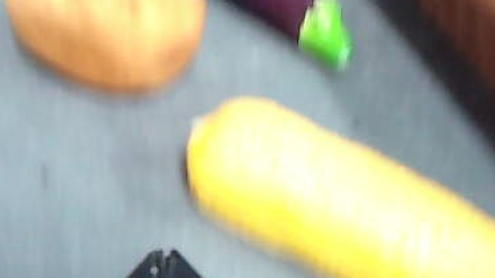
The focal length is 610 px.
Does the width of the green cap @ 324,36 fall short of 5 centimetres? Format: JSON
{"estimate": true}
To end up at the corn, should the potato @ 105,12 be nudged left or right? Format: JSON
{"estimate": "right"}
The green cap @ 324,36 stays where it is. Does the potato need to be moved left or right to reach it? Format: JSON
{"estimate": "right"}
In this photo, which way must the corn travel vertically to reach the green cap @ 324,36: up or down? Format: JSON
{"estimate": "up"}
